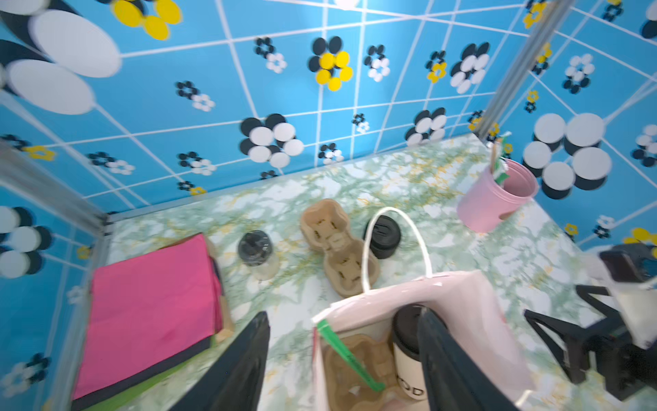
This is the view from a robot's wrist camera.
With respect to the bag @ <472, 302>, the fingertips show up on the left side of the frame.
In image coordinates, the gripper lies on the following side of the takeout coffee @ <409, 359>: left.
From the lid @ <404, 320>, the jaws are off to the left as seen in the photo.
Gripper direction (vertical, image) to get closer to the takeout coffee @ <409, 359>: down.
